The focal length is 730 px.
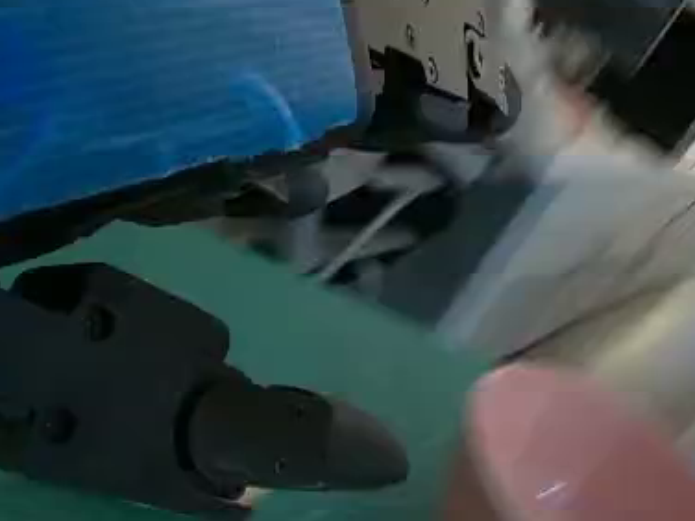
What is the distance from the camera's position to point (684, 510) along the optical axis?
0.40m

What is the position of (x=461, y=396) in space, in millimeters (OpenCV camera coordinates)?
(85, 102, 533)

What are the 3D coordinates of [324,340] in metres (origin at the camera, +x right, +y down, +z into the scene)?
(-0.016, 0.056, 0.503)

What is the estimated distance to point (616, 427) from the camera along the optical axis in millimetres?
418

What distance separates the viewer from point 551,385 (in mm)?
403

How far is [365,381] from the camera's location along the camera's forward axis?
0.49 meters

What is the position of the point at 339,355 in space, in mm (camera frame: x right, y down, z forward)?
(-5, 66, 497)

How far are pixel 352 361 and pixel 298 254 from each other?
1.470ft

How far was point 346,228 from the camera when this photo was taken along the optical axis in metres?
0.95

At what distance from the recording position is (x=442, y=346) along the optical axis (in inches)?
22.89

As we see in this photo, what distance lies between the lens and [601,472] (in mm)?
419

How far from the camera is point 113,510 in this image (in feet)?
1.00

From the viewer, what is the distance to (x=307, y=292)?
1.791 ft
